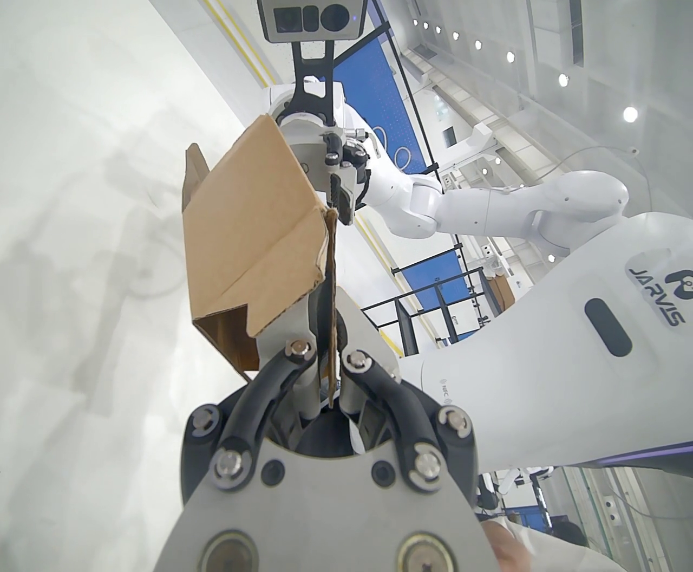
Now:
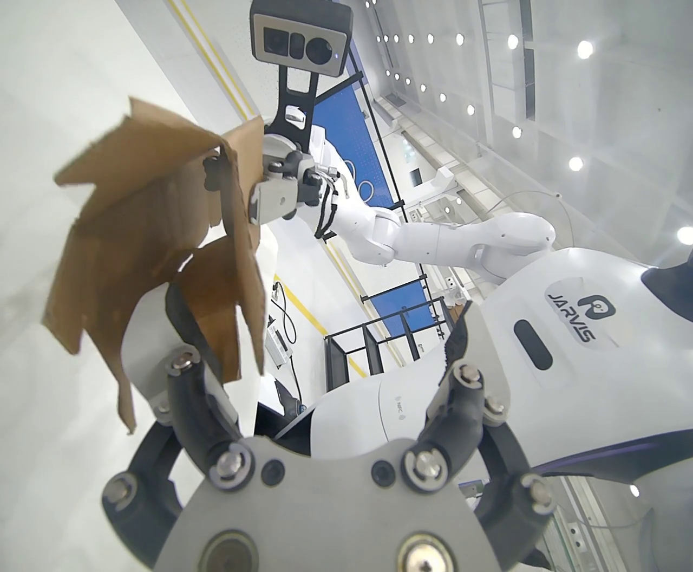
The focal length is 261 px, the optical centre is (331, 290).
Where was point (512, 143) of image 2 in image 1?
[558, 92]
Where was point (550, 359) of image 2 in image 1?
[629, 344]
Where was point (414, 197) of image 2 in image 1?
[449, 159]
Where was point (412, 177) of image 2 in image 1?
[446, 137]
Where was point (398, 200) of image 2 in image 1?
[432, 164]
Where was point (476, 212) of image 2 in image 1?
[517, 172]
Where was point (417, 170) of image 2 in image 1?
[450, 128]
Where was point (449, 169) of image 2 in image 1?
[487, 126]
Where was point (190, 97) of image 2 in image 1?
[209, 70]
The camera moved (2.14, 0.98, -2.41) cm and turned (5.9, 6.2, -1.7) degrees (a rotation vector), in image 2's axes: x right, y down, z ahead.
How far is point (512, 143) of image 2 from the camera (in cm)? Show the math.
Same point in image 1: (558, 92)
Lens distortion: too large to triangulate
Estimated depth ≈ 423.2 cm
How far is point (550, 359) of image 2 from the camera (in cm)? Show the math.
Same point in image 1: (629, 344)
Lens distortion: too large to triangulate
Estimated depth ≈ 28.9 cm
